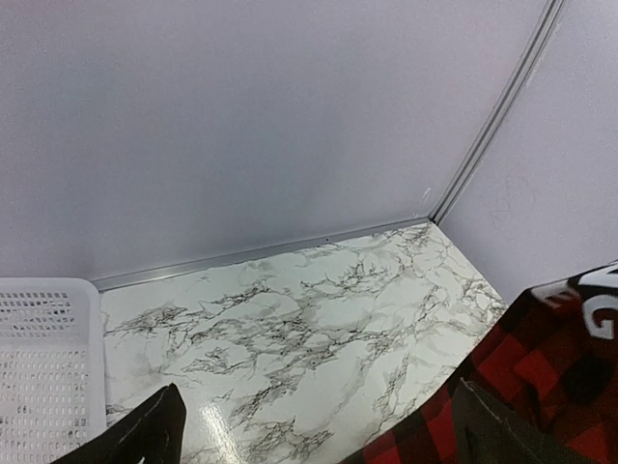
[request] What's the camera-distance offset of point 518,232 beyond point 281,123? Report lengths in inches. Answer in a sentence.
[reply] Point 518,232 sits deeper in the scene than point 281,123, by 10.8 inches.
[request] Checking: how far is point 261,259 from my camera right now? Report lengths in inches. Answer in a sentence.
[reply] The depth of point 261,259 is 22.8 inches.
[request] Is the distance from the camera to point 135,40 smaller than the distance from the camera to point 299,449?
[reply] yes
[request] How far away from the viewer does point 487,98 sit? Report lengths in inches. Answer in a sentence.
[reply] The distance between the lens and point 487,98 is 24.9 inches.
